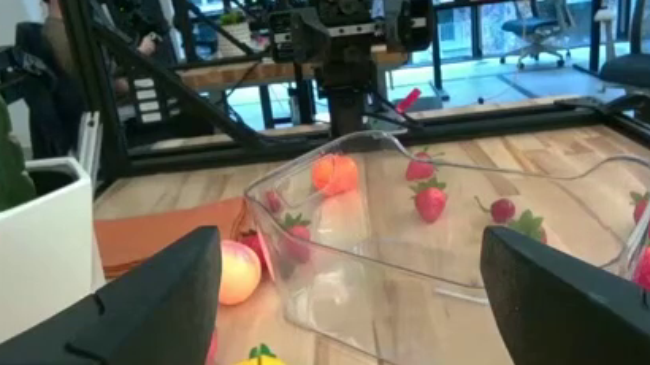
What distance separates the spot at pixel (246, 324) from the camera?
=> 40.7 centimetres
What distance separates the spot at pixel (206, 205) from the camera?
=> 61.7 centimetres
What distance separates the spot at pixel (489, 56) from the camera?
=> 371.3 centimetres
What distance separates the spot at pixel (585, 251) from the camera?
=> 40.6 centimetres
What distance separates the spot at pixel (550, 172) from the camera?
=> 61.1 centimetres
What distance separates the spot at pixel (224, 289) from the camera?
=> 42.1 centimetres
